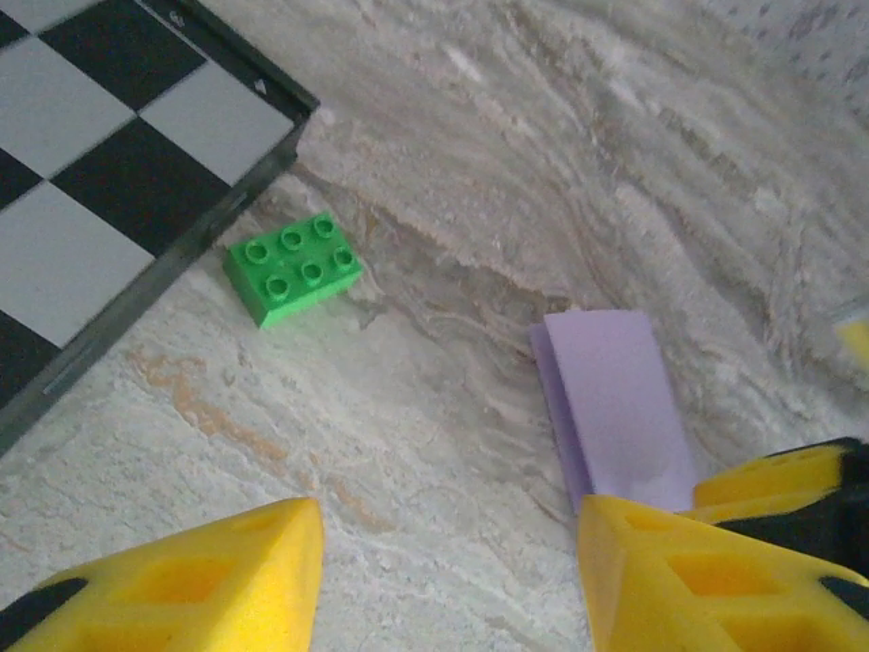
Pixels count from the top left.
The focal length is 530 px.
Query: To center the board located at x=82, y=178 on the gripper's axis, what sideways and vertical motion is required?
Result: Left: 12.0 centimeters; up: 4.1 centimeters.
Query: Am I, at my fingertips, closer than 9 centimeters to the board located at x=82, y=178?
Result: No.
